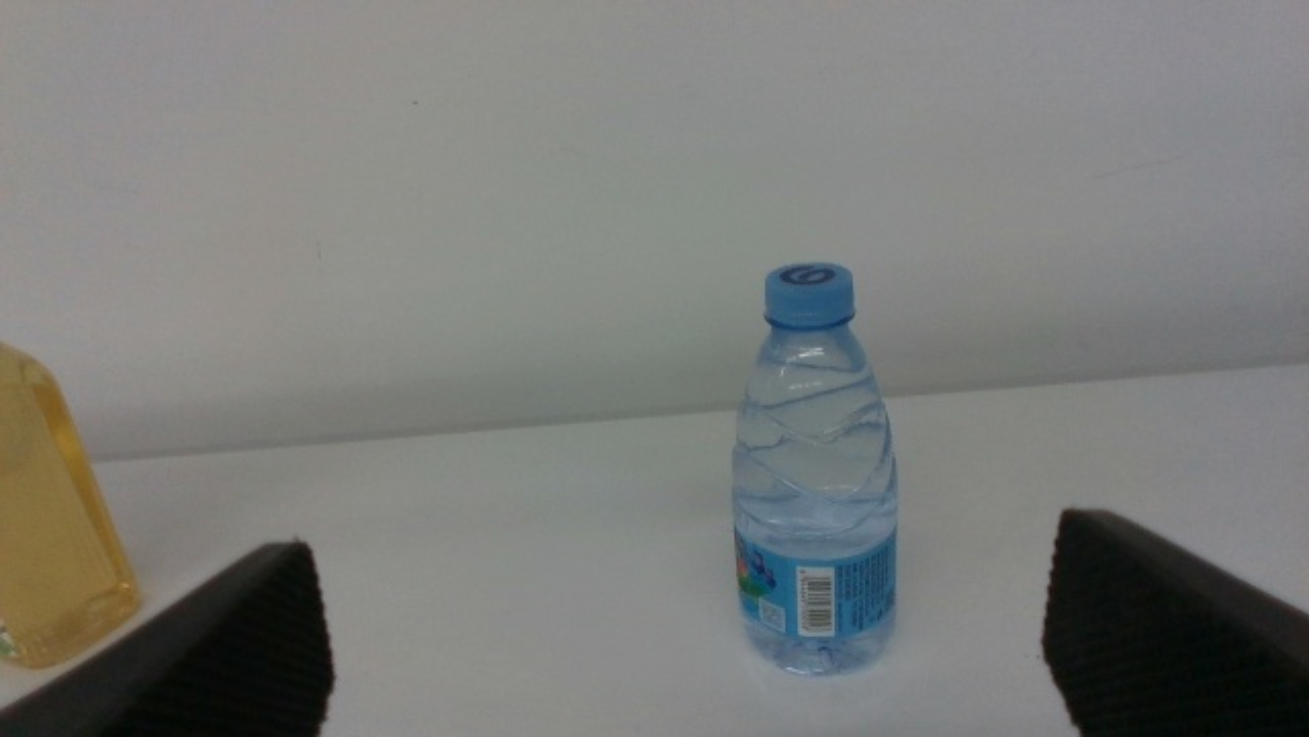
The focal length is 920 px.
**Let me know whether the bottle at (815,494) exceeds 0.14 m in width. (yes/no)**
no

